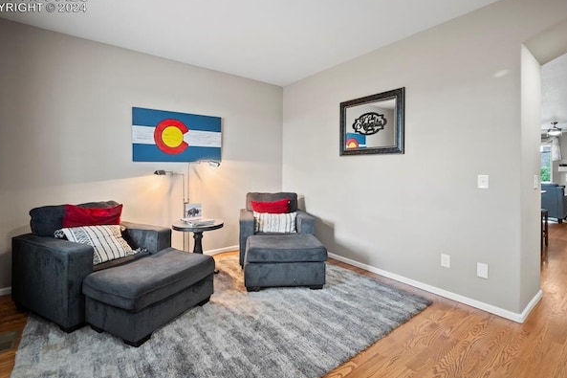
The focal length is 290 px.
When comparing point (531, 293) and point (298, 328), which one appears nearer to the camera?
point (298, 328)

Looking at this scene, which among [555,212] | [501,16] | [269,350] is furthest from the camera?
[555,212]

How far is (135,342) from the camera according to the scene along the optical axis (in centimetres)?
183

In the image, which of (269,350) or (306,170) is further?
(306,170)

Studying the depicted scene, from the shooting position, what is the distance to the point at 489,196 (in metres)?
2.43

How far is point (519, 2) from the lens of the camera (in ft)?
7.26

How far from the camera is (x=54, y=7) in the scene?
2.35 metres

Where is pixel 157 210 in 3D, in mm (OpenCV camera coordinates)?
(-1516, 251, 3410)

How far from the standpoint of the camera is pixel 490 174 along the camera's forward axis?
2.41 metres

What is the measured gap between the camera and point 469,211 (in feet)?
8.37

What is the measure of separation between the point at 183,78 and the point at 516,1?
332 cm

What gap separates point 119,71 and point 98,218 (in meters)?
1.67

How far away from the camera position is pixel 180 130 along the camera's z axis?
3.52 m

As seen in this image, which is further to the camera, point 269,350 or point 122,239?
point 122,239

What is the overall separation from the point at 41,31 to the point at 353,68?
327cm

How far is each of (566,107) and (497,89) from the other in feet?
17.1

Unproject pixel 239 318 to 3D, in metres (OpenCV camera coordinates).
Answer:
(-0.35, 1.01, 2.26)

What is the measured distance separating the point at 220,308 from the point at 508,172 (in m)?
2.55

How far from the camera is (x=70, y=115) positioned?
283 centimetres

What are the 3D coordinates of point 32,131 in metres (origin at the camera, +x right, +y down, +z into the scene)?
(-2.39, -0.55, 2.65)

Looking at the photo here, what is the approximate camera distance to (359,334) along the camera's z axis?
2.08 meters

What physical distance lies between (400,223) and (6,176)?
12.5 ft

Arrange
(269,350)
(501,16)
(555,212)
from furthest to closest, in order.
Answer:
1. (555,212)
2. (501,16)
3. (269,350)
